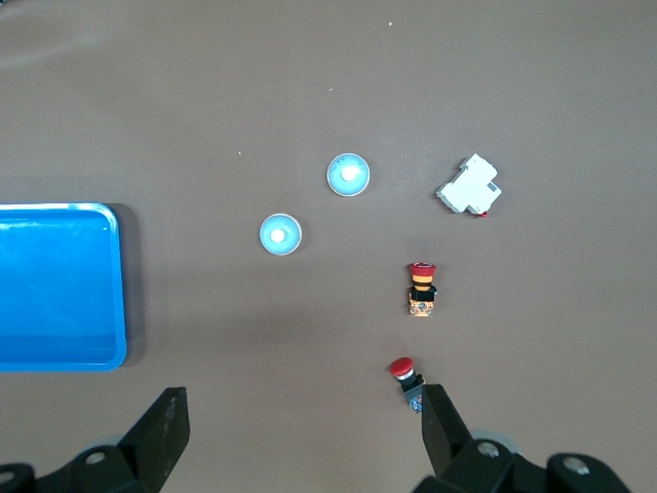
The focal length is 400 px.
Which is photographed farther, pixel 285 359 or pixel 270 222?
pixel 285 359

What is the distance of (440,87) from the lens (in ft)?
1.929

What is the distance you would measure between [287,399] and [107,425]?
31.1 cm

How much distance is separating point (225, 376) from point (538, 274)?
51.9 centimetres

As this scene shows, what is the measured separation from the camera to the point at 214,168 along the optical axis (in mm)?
613

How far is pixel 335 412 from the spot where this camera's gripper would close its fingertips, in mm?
520

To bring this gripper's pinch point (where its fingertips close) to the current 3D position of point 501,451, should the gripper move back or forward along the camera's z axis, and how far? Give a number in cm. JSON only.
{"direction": "back", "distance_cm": 6.2}

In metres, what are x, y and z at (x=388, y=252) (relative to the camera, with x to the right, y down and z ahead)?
(0.089, 0.006, 0.614)

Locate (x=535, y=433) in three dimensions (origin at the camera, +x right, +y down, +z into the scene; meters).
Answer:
(0.328, 0.298, 0.631)

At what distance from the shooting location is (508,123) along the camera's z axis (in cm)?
58.9

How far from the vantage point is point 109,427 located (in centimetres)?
66.1

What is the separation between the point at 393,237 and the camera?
612 millimetres

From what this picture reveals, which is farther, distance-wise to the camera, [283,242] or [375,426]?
[375,426]

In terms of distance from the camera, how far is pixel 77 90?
610mm

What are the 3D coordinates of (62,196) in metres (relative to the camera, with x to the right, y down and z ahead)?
(-0.427, -0.082, 0.626)

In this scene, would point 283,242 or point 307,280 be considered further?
point 307,280

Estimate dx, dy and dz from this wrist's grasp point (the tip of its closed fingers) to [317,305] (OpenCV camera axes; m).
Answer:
(-0.010, 0.031, 0.463)

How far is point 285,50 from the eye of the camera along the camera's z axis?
59.2 cm

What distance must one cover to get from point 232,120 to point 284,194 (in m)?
0.138

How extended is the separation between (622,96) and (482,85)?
0.204 m

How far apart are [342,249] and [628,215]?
17.14 inches

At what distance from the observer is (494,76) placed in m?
0.583

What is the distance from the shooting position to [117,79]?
60.6cm

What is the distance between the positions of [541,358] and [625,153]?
335mm

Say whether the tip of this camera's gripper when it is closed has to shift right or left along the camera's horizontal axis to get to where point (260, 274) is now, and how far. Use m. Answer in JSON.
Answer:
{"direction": "left", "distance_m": 0.100}
